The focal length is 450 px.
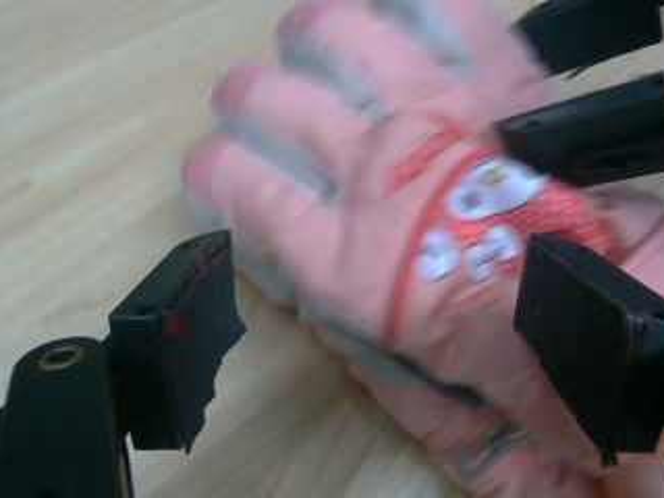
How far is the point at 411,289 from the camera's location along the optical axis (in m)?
0.111

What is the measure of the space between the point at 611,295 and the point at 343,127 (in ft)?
0.228

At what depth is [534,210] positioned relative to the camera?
115 millimetres

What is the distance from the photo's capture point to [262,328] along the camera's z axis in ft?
0.550

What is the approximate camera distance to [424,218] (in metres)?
0.113

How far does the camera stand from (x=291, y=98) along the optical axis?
4.68 inches

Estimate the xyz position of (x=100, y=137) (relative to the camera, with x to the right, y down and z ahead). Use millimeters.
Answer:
(-103, -49, 200)

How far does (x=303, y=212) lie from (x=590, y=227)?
0.066 metres

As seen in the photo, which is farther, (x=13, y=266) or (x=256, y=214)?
(x=13, y=266)

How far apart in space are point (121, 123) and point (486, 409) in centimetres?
19.0

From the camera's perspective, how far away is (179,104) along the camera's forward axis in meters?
0.212

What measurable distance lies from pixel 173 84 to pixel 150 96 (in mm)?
13

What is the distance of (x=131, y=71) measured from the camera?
0.219 m

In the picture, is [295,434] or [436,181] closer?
[436,181]

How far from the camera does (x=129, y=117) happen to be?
20.7cm

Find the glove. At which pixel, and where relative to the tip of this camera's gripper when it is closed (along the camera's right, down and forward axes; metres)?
(353, 208), offset (-0.005, -0.018, 0.000)

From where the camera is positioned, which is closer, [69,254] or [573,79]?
[69,254]

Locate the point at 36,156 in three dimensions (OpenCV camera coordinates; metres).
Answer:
(-0.127, -0.040, 0.193)
